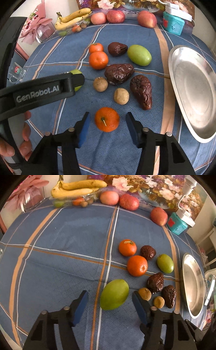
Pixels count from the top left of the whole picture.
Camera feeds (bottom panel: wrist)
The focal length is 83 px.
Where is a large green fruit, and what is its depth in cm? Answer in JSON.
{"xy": [114, 294], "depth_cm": 10.6}
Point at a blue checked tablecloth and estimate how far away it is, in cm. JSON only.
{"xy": [60, 255], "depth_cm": 14.3}
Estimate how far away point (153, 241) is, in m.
0.201
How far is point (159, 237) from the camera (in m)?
0.215
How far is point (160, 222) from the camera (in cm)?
22.9
